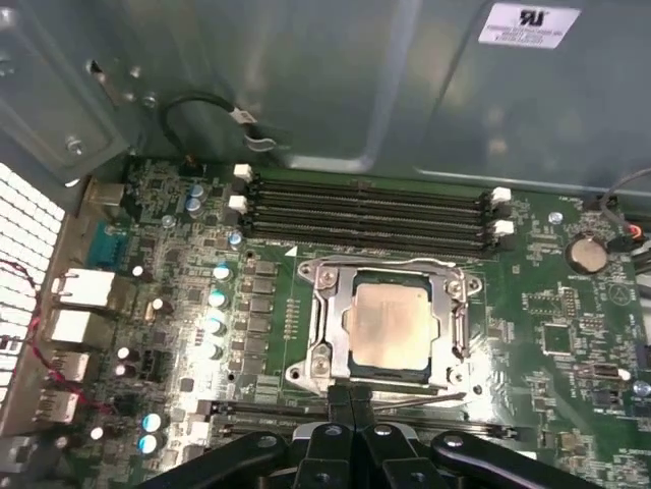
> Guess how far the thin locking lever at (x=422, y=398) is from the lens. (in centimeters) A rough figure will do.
20 cm
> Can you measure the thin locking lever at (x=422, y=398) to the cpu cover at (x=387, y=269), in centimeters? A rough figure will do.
7 cm
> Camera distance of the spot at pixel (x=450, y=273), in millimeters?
222 mm
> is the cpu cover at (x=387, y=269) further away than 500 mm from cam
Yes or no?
No
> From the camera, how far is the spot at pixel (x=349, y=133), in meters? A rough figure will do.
0.22 m
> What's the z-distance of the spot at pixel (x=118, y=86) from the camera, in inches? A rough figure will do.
7 in
